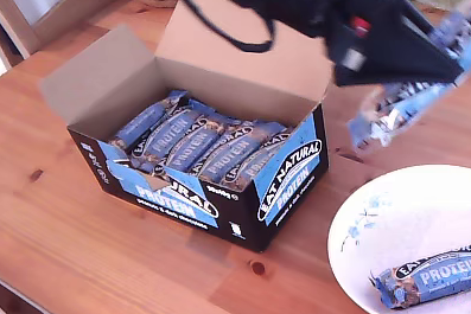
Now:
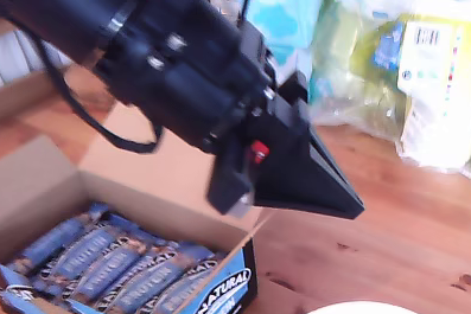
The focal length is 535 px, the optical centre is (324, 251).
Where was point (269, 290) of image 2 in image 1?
[339, 164]
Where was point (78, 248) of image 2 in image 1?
[164, 130]
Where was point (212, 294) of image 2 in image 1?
[289, 161]
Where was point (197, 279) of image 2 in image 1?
[273, 148]
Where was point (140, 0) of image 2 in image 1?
moved
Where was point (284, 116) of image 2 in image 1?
moved
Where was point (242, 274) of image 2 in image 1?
[314, 144]
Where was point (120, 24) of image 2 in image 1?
out of view
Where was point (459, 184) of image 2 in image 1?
out of view
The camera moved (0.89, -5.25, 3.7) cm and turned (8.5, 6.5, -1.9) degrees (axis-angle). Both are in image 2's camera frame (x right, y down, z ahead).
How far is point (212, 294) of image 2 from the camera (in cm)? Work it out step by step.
In image 1: (289, 161)
Lens distortion: small
Without the rotation = (289, 161) rotated by (-8.5, -6.5, 1.9) degrees = (230, 238)
Shift in y = 238 - 294 = -56 px
Pixels from centre = 238 - 251 = -13 px
Depth = (focal length * move down - pixels from centre * move ahead) / shift = (535 * (-5.25) - (-13) * 3.7) / (-56) = (-2808.75 - (-48.1)) / (-56) = -2760.65 / (-56) = 49.3 cm
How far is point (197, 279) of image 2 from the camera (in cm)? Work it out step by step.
In image 1: (273, 148)
Lens distortion: small
Without the rotation = (273, 148) rotated by (-8.5, -6.5, 1.9) degrees = (214, 225)
Shift in y = 225 - 279 = -54 px
Pixels from centre = 225 - 251 = -26 px
Depth = (focal length * move down - pixels from centre * move ahead) / shift = (535 * (-5.25) - (-26) * 3.7) / (-54) = (-2808.75 - (-96.2)) / (-54) = -2712.55 / (-54) = 50.2 cm
